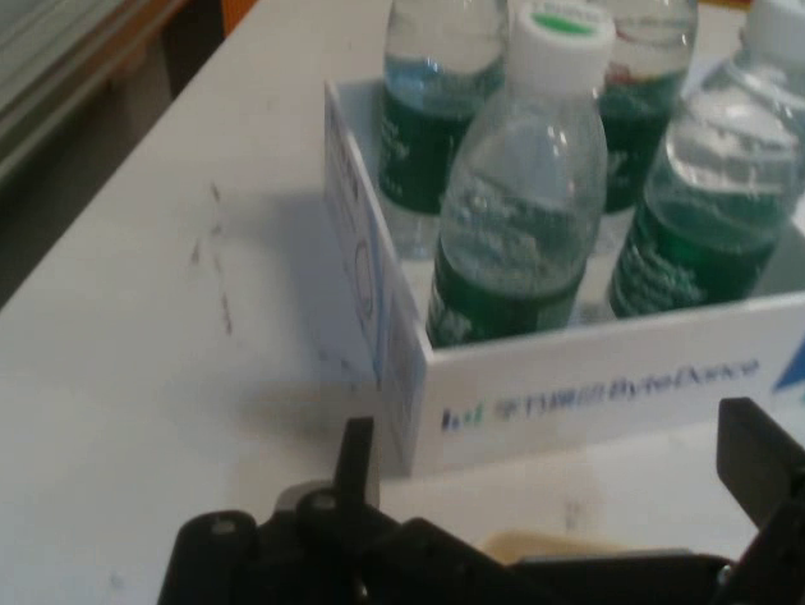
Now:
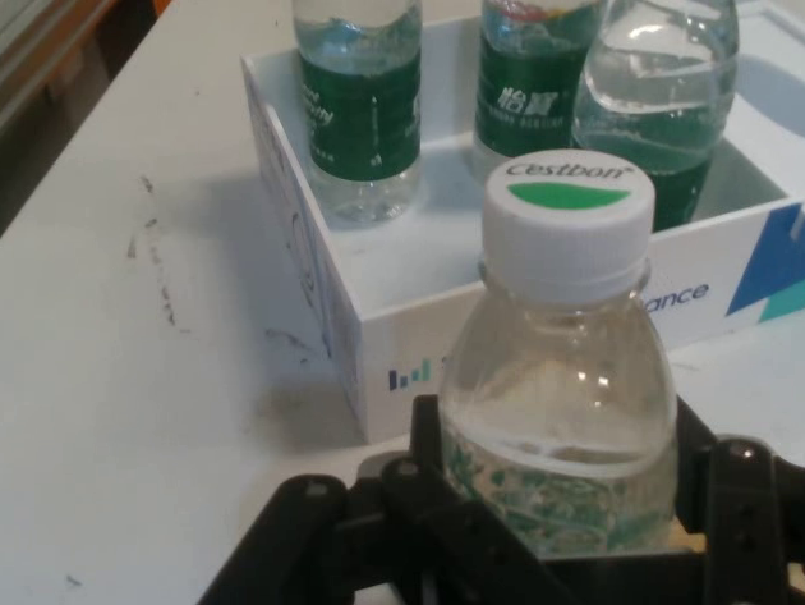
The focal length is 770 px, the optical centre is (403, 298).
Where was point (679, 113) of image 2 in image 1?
[755, 195]
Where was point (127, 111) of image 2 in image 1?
[199, 118]
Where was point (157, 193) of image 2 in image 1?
[223, 202]
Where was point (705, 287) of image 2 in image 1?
[755, 363]
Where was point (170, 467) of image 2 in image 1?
[217, 475]
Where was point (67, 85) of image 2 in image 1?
[128, 74]
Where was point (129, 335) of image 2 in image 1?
[187, 339]
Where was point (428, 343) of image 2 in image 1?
[485, 387]
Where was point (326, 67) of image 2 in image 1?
[409, 104]
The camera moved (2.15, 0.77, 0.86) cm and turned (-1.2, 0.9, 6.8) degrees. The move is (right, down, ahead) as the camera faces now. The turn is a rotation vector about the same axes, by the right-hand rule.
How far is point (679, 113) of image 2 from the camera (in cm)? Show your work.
Match in image 1: (755, 195)
Lens distortion: small
With the camera's turn undone = (755, 195) rotated by (1.2, -0.9, -6.8) degrees = (726, 139)
Shift in x = 726 - 679 = 47 px
Pixels from centre = 726 - 403 = 323 px
Depth = (focal length * move right - pixels from centre * move ahead) / shift = (770 * 2.15 - 323 * 0.86) / 47 = (1655.5 - 277.78) / 47 = 1377.72 / 47 = 29.3 cm
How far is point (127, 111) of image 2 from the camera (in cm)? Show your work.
Match in image 1: (199, 118)
Lens distortion: small
With the camera's turn undone = (199, 118) rotated by (1.2, -0.9, -6.8) degrees = (164, 127)
Shift in x = 164 - 127 = 37 px
Pixels from centre = 164 - 403 = -239 px
Depth = (focal length * move right - pixels from centre * move ahead) / shift = (770 * 2.15 - (-239) * 0.86) / 37 = (1655.5 - (-205.54)) / 37 = 1861.04 / 37 = 50.3 cm
